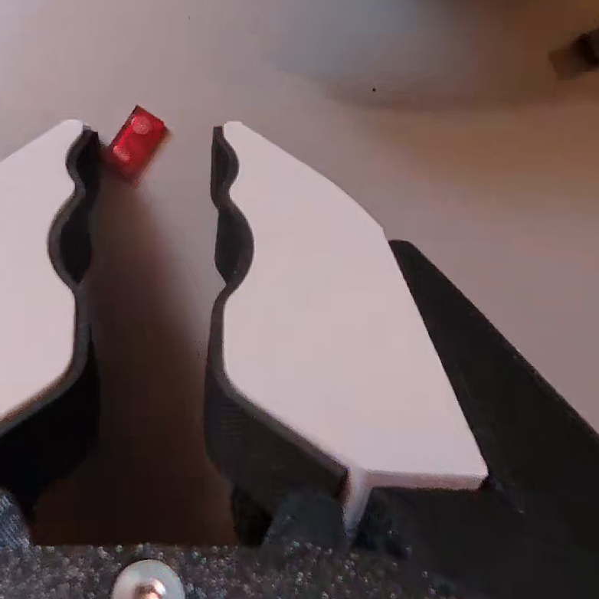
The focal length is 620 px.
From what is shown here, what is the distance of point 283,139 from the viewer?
146 millimetres

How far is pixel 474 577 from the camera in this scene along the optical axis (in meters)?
0.07

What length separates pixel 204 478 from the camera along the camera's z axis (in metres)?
0.15

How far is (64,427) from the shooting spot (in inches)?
2.77
